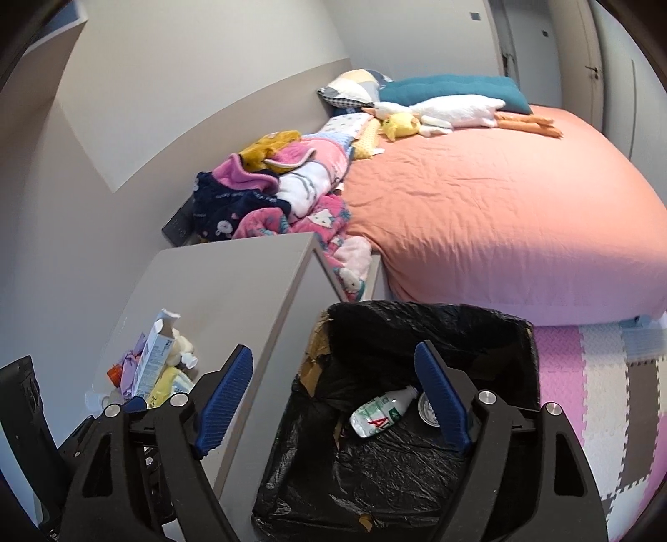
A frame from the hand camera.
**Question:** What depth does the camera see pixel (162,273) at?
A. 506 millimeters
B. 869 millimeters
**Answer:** A

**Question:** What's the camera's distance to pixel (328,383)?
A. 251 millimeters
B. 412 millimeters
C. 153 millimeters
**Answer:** B

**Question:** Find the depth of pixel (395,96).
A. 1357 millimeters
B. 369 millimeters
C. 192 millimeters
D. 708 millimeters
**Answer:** A

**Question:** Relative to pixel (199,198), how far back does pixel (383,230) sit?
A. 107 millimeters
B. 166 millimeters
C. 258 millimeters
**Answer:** B

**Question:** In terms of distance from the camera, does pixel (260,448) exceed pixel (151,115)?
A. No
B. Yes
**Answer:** A

